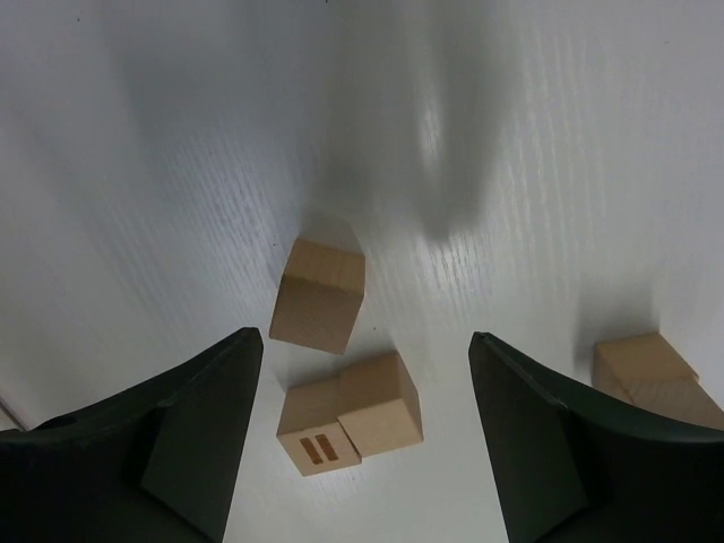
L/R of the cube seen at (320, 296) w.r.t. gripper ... left
